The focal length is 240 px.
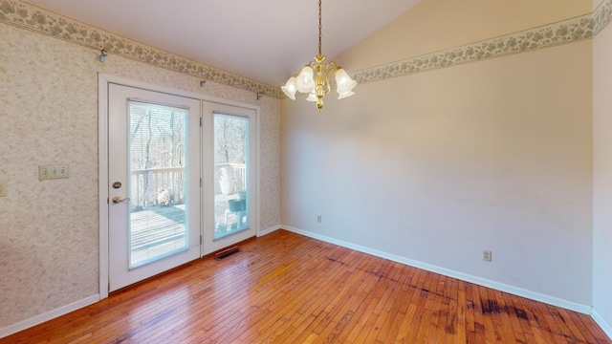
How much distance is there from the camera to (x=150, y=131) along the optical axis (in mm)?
2586

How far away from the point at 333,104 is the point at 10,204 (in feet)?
11.3

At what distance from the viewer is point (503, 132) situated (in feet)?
7.89

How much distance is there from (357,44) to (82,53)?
10.1ft

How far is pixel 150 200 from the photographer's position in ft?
8.61

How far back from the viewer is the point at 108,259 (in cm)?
234

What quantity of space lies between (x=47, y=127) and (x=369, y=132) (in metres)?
3.28

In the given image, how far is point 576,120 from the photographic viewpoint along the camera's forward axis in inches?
83.0

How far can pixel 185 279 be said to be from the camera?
268cm

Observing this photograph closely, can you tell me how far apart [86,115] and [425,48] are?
11.9ft

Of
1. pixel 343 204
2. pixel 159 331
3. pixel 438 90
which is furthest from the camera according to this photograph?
pixel 343 204

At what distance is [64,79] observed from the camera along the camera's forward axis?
2.03 meters

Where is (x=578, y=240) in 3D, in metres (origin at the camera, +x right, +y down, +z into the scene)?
(2.46, 0.62, 2.14)

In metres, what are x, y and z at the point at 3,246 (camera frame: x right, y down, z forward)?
(-2.29, 0.56, 1.80)

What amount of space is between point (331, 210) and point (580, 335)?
265cm

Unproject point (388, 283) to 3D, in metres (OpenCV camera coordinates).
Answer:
(0.92, 1.24, 2.64)

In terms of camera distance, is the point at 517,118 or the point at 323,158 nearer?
the point at 517,118

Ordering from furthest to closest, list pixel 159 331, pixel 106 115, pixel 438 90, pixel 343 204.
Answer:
pixel 343 204, pixel 438 90, pixel 106 115, pixel 159 331

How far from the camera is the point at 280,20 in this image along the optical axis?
265 cm

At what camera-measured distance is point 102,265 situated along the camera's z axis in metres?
2.29

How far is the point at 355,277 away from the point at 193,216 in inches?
84.1
